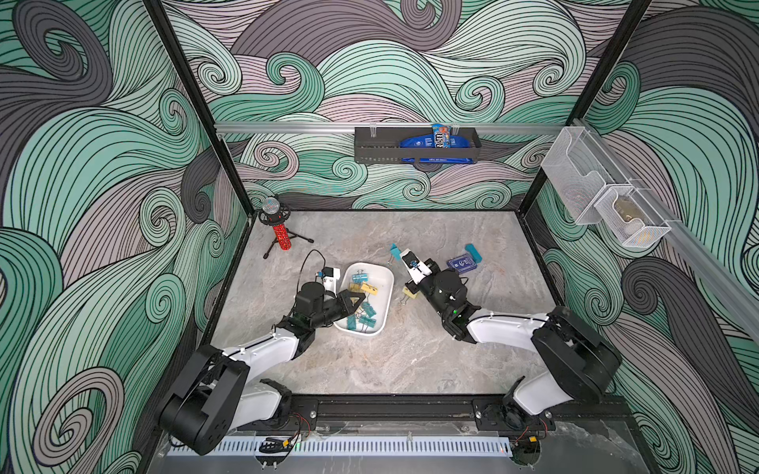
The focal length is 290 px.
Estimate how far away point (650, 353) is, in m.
0.709
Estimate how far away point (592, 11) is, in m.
0.730
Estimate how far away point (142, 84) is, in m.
0.703
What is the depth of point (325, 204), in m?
1.245
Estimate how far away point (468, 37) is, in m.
0.792
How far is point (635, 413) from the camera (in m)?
0.745
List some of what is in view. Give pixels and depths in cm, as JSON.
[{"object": "black base rail", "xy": [297, 412], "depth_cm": 74.3}, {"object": "white slotted cable duct", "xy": [231, 446], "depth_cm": 71.0}, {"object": "red sequin microphone", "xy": [273, 213], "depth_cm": 87.6}, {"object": "teal small box", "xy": [476, 256], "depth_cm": 106.6}, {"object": "blue snack packet", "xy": [441, 132], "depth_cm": 92.1}]
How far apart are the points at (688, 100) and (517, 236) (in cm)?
62.5
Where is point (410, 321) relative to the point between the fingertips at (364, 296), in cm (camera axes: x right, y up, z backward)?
14.3, -9.5, -7.2
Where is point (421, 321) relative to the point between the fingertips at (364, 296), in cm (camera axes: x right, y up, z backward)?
18.1, -9.5, -7.1
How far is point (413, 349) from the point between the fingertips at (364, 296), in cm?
21.9
